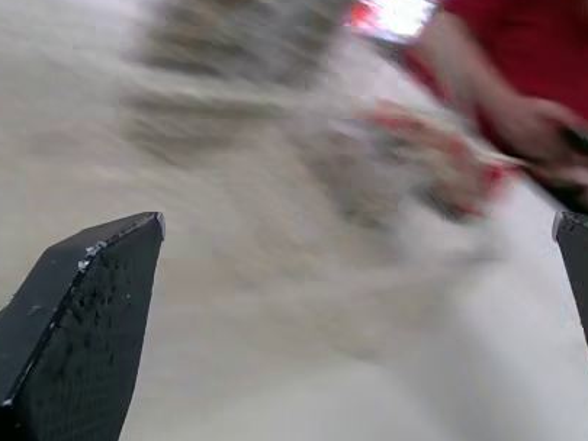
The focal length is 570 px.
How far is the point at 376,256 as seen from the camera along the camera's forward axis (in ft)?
1.381

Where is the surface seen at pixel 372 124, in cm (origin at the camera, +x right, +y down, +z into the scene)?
(7.0, -8.6, 50.3)

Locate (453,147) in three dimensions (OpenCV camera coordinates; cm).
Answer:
(13.9, -6.4, 49.2)

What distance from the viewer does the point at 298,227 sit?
39.1cm

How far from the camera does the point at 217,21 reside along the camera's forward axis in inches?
9.90

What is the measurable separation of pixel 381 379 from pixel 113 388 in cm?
27.4

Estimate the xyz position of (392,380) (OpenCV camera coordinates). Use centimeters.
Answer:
(5.8, 9.3, 33.8)

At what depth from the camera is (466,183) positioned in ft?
1.583

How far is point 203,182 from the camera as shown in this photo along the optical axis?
0.368 metres

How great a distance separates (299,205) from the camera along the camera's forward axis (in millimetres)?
409

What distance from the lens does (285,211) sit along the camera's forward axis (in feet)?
1.297

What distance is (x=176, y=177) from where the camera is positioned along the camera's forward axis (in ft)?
1.167

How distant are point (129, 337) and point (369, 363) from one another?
27.0 cm

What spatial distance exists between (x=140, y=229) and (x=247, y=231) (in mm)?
266

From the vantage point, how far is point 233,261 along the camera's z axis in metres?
0.333
